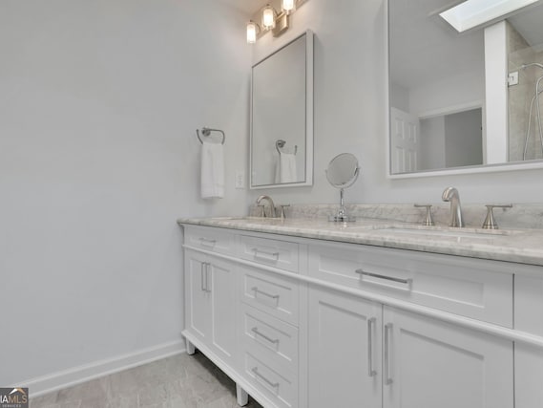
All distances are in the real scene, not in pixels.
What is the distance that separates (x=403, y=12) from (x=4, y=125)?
202 centimetres

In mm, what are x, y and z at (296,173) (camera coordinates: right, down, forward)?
(161, -197, 2017)

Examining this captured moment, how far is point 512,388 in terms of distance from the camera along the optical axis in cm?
64

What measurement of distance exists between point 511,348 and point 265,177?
5.78ft

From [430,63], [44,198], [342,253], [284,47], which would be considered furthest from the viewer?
[284,47]

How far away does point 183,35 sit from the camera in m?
2.12

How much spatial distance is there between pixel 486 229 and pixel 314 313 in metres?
0.65

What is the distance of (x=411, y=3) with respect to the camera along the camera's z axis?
1432 millimetres

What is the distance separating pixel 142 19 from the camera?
197cm

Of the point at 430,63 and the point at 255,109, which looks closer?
the point at 430,63

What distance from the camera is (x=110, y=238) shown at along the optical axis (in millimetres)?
1855

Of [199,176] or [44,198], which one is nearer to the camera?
[44,198]

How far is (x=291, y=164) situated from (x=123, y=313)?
1387 mm

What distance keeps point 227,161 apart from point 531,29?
1761 mm

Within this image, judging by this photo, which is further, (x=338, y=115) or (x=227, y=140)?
(x=227, y=140)

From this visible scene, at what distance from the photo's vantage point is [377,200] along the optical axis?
156 centimetres

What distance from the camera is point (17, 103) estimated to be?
63.3 inches

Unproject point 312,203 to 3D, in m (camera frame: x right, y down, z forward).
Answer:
(0.25, -0.01, 1.93)

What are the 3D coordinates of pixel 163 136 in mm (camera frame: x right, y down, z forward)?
(-699, -440, 2037)

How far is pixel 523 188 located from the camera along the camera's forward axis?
111 cm

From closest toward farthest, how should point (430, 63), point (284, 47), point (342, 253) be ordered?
point (342, 253), point (430, 63), point (284, 47)

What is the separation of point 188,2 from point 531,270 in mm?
2403

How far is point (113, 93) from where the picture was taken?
1862 millimetres
